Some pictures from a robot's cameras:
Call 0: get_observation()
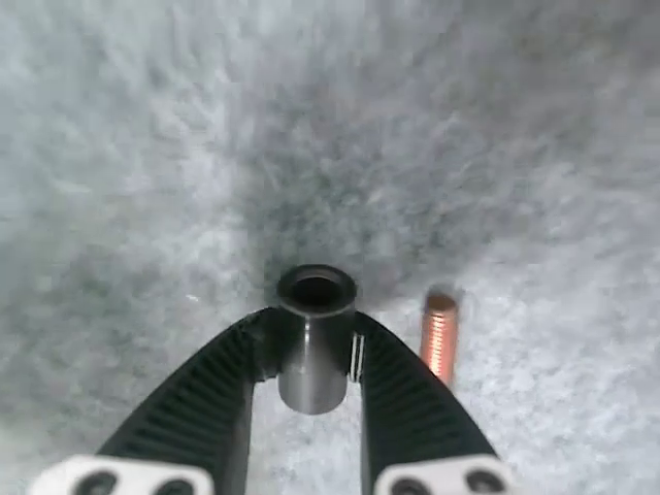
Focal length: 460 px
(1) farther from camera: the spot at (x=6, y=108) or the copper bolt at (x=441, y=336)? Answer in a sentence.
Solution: That's the copper bolt at (x=441, y=336).
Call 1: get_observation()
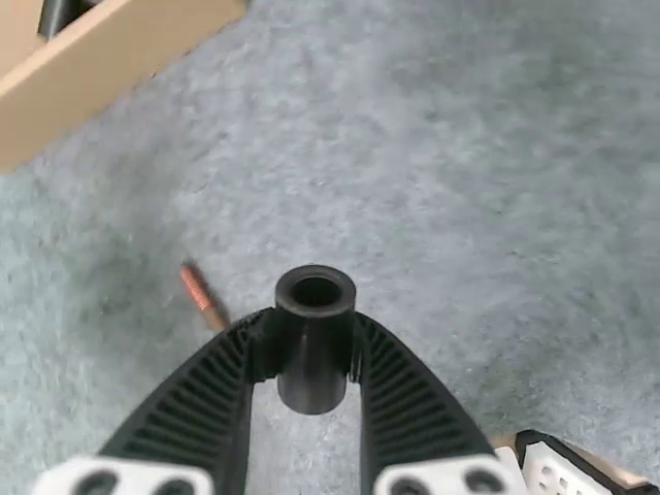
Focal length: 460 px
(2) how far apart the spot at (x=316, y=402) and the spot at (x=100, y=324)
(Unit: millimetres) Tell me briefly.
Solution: About 221 mm, straight-line.
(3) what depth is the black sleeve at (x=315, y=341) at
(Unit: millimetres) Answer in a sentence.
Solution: It's about 112 mm away.
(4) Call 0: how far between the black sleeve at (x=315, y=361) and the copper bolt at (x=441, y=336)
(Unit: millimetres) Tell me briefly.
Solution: roughly 37 mm
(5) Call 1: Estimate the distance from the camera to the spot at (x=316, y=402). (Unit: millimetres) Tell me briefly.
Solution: Roughly 126 mm from the viewpoint.
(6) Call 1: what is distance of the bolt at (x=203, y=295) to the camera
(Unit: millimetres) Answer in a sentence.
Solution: That's 270 mm.
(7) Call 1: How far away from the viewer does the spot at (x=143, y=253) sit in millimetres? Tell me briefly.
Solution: 281 mm.
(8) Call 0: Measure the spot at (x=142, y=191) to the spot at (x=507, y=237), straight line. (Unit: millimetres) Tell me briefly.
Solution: Approximately 89 mm.
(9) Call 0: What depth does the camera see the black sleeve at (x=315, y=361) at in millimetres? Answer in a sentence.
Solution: The depth is 111 mm.
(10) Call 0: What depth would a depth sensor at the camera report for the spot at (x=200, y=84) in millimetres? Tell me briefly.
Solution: Looks like 93 mm.
